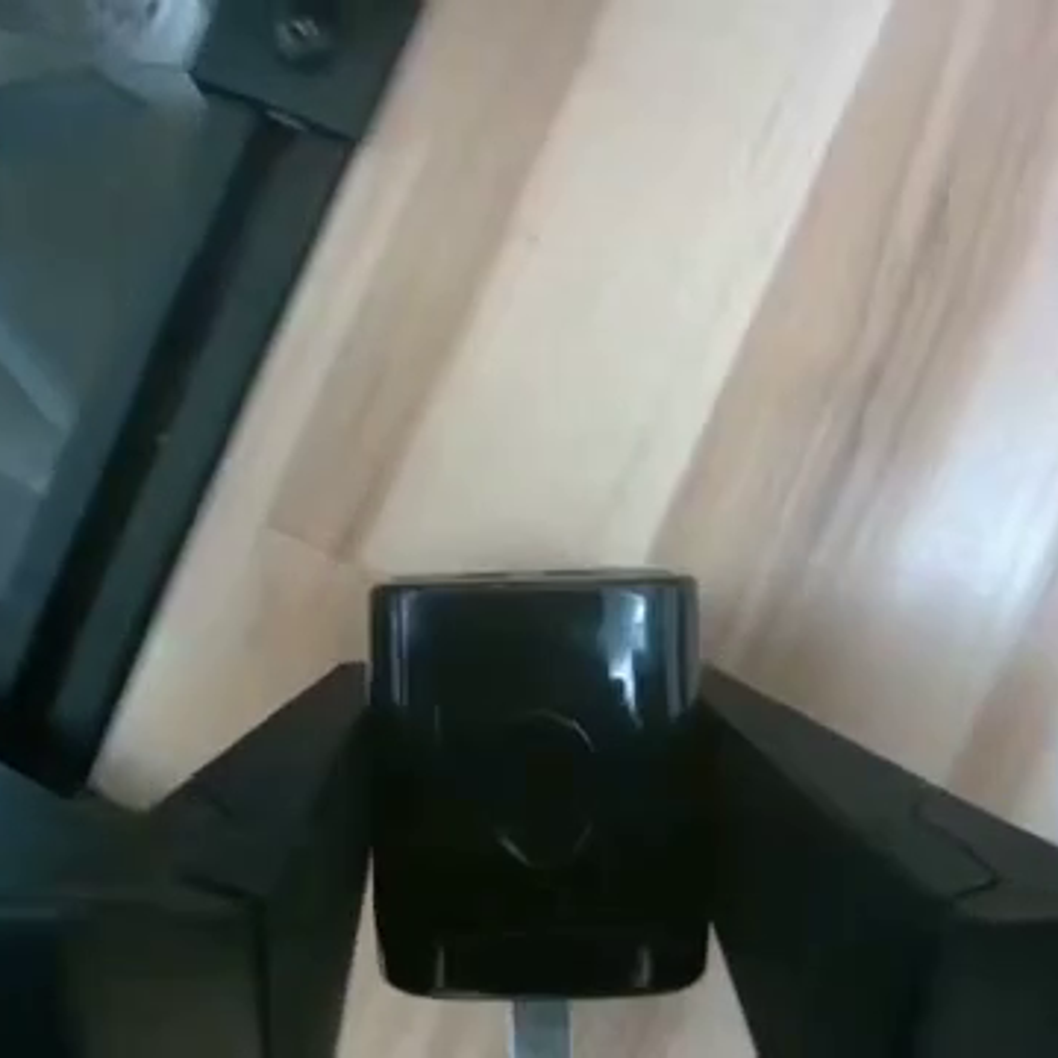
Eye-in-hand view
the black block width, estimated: 0.03 meters
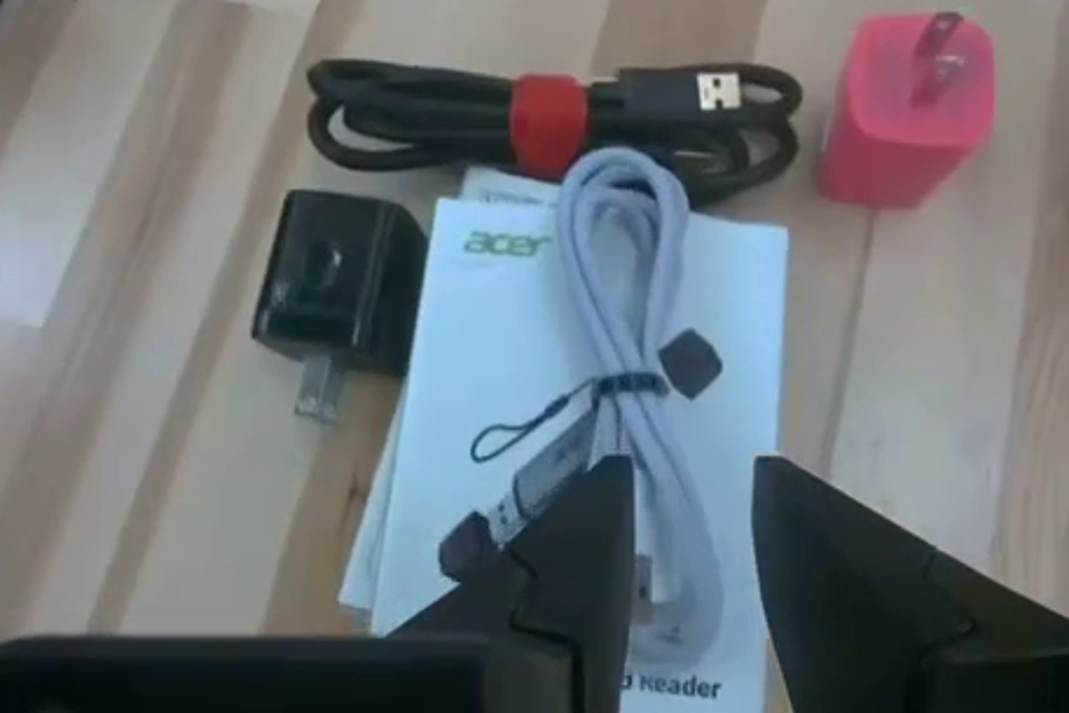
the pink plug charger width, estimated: 0.04 meters
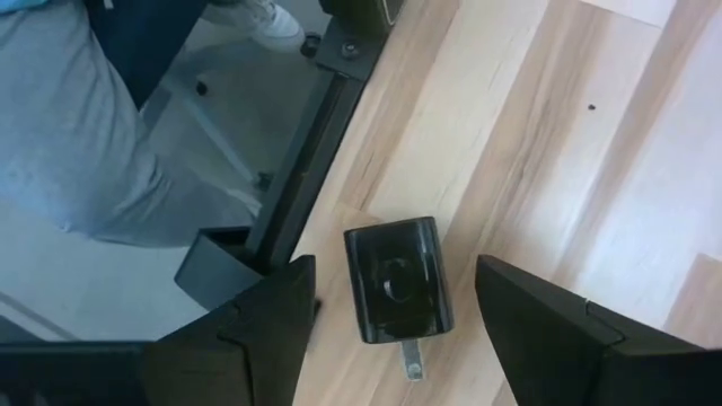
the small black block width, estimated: 0.03 meters
